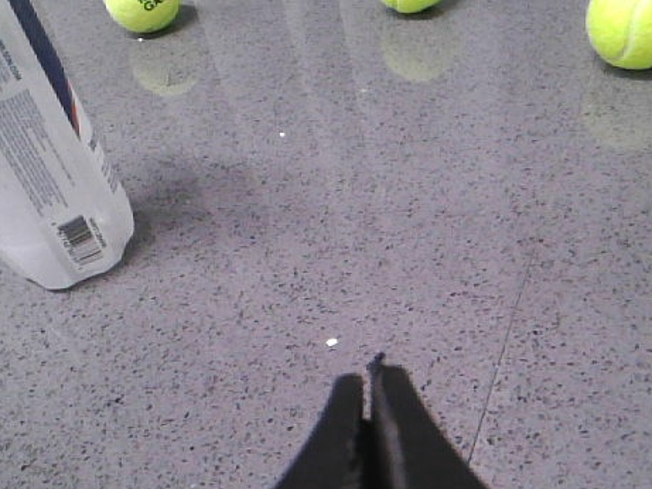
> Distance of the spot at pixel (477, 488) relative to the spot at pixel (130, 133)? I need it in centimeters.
about 48 cm
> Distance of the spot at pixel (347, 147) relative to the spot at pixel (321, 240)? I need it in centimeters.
about 9 cm
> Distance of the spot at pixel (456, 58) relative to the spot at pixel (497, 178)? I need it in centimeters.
about 15 cm
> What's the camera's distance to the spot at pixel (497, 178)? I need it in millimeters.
about 391 mm
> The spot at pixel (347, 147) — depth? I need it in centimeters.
about 45 cm
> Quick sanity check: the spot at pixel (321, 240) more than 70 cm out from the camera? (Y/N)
N
